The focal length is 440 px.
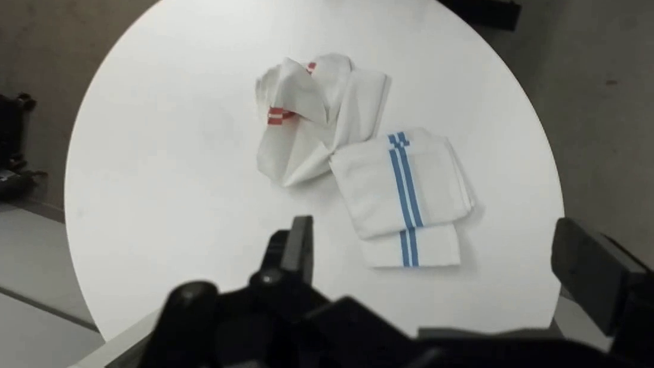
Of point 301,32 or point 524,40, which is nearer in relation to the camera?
point 301,32

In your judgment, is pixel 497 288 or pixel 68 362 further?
pixel 68 362

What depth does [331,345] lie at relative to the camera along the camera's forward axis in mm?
87

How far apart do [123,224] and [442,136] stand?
630mm

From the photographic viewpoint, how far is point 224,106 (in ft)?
2.554

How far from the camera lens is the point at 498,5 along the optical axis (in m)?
1.246

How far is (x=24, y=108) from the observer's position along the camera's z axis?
5.816 feet

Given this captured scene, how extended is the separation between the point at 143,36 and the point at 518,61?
1063mm

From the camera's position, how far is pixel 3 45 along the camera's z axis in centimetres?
178.4

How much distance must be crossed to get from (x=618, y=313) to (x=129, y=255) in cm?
90.5

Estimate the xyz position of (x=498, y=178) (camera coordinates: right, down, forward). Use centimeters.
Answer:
(26.2, -0.8, 65.8)

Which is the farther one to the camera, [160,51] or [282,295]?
[160,51]

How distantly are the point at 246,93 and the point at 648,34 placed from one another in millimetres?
1188

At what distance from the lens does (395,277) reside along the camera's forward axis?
73.2 centimetres

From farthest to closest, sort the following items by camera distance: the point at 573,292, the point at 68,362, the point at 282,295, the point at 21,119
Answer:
the point at 21,119
the point at 68,362
the point at 573,292
the point at 282,295

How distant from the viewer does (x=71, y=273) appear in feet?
4.375

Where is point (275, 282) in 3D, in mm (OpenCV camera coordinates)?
(-13, 25, 113)

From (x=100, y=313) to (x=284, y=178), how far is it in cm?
54.0

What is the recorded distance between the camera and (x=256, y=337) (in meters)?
0.114

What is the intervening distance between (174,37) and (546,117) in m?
1.097

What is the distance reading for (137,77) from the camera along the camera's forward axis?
82.2 centimetres

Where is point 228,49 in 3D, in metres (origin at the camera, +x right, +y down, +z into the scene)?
(-0.168, -0.230, 0.760)

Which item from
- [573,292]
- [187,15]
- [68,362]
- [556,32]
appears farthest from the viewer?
[556,32]
